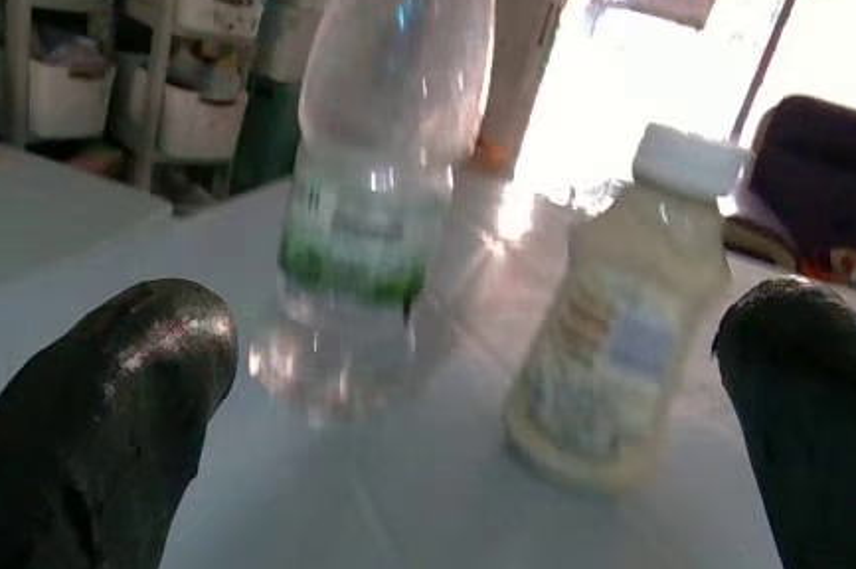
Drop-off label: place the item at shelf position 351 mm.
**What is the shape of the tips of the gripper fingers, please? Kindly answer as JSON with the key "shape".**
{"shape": "rounded"}

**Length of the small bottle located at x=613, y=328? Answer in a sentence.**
It measures roughly 125 mm.

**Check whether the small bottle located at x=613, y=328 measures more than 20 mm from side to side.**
yes

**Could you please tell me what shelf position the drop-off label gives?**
The drop-off label gives a shelf position of 351 mm.

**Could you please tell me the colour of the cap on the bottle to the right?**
White

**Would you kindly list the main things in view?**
There are two bottles on a table, two dark gripper fingers, shelves with bins, a dark chair and a bright opening in the background.

